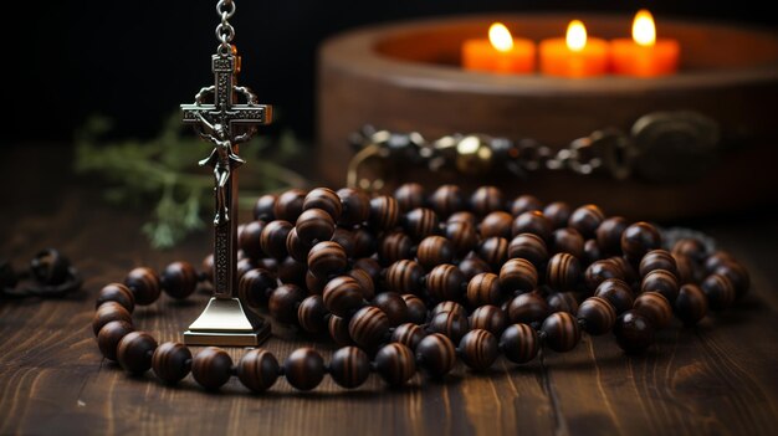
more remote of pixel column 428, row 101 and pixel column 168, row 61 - Pixel column 168, row 61.
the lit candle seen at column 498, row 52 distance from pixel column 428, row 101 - 10.3 cm.
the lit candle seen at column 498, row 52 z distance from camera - 81.5 cm.
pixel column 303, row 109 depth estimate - 93.3 cm.
